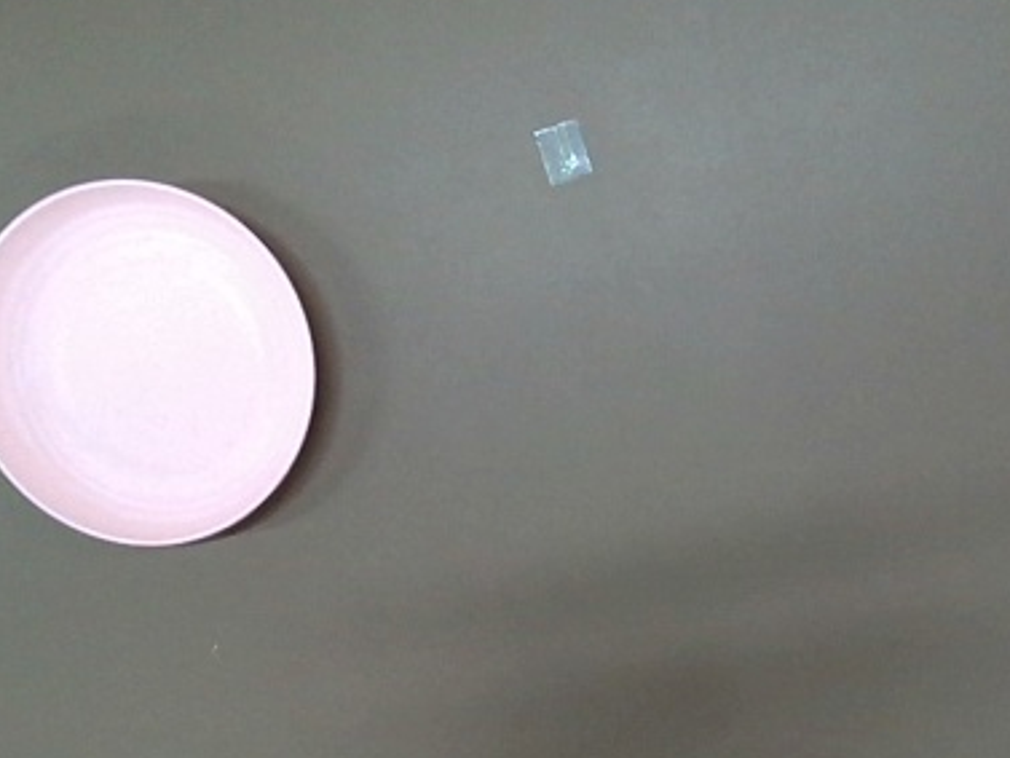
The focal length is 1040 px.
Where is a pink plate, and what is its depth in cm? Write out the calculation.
Location: (135, 338)
Edges: (5, 230), (270, 495)
Size in pixels = sqrt((270 - 5)^2 + (495 - 230)^2) = 375 px
Physical size ≈ 20.1 cm
Depth = focal length * physical size / size in pixels = 1040 * 20.1 / 375 = 55.7 cm
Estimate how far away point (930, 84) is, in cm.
53.9
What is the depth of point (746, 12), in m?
0.537
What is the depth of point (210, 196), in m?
0.567
